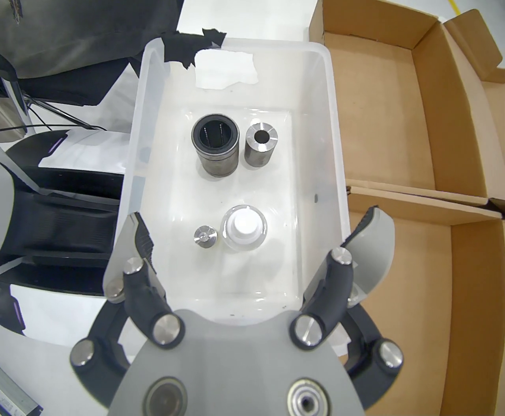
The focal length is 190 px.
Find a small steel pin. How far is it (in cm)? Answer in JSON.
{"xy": [206, 237], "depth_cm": 21.9}
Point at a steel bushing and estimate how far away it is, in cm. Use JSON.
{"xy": [261, 144], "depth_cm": 22.2}
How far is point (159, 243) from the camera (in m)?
0.241
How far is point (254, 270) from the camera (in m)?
0.244
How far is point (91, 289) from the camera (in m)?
0.451
